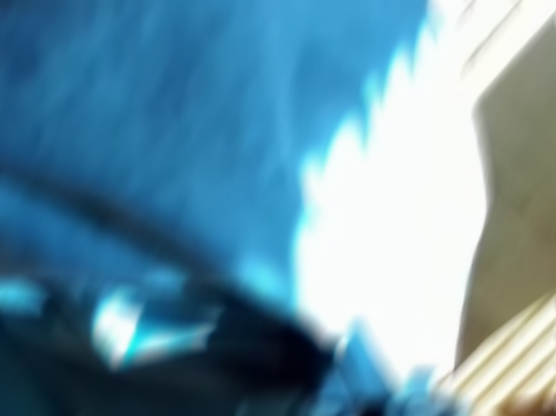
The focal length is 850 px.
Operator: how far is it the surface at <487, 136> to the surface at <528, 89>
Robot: 2.3 centimetres
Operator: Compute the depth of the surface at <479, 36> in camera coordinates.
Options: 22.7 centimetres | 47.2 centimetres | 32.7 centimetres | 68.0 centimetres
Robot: 32.7 centimetres
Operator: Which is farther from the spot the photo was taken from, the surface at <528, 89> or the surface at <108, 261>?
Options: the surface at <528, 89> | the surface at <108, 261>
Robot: the surface at <528, 89>
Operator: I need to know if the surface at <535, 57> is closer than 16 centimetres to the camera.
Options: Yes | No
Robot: No
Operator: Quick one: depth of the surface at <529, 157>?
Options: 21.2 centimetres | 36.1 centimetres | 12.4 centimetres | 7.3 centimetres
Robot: 36.1 centimetres
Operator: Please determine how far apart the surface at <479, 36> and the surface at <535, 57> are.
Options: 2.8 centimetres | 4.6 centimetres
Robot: 2.8 centimetres
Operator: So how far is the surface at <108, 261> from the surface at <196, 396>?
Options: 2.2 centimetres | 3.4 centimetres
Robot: 3.4 centimetres
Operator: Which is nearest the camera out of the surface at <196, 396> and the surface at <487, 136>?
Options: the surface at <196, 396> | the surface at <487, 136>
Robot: the surface at <196, 396>
